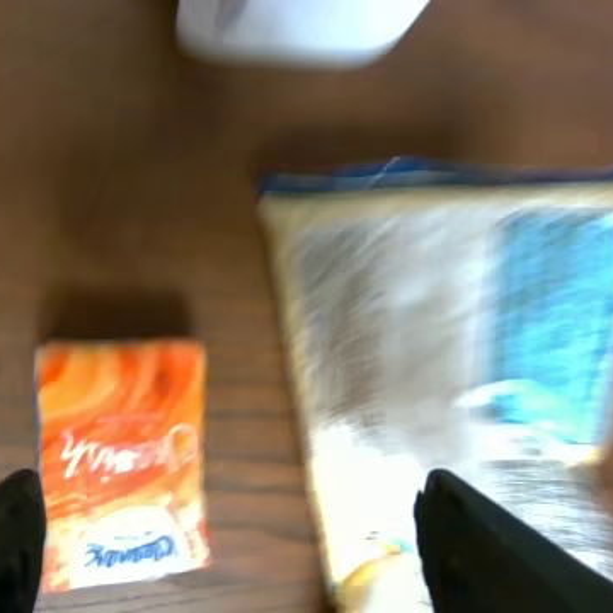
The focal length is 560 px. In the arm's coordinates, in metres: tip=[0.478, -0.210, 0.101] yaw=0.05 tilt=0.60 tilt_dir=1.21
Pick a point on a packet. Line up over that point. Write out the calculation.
Packet: pixel (118, 389)
Going straight down, the gripper lands at: (159, 441)
Offset right in the picture ≈ -0.012 m
Offset up in the picture ≈ 0.015 m
Picture right, in the arm's axes = (cos(yaw), sin(yaw)) = (cos(0.05), sin(0.05)) = (0.999, 0.050)
Picture up, in the arm's axes = (-sin(yaw), cos(yaw)) = (-0.050, 0.999)
Move = offset right × picture right + offset up × picture up = -0.012 × (0.999, 0.050) + 0.015 × (-0.050, 0.999) = (-0.013, 0.014) m
New position = tip + move = (0.478, -0.210) + (-0.013, 0.014) = (0.465, -0.196) m
Length of the move = √((-0.013)² + 0.014²) = 0.019 m
Lined up before moving (within 0.02 m)? 0.019 < 0.02, so yes
